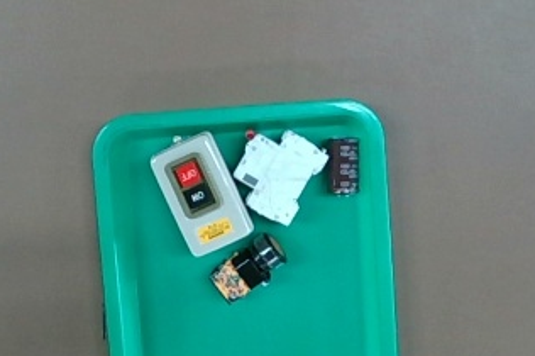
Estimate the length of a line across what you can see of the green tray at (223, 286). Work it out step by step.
Actual span ≈ 26.5 cm
Opposite edges: (104, 295), (393, 275)
Span in pixels = √((393 - 104)² + (295 - 275)²) = 290 px
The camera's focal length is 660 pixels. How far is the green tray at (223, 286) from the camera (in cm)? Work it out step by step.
Depth = focal length · actual span / span in pixels = 660 · 26.5 / 290 = 60.3 cm
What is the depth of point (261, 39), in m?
0.610
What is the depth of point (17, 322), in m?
0.629
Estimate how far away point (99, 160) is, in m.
0.592
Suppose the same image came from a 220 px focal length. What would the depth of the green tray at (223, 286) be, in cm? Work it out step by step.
Depth = focal length · actual span / span in pixels = 220 · 26.5 / 290 = 20.1 cm
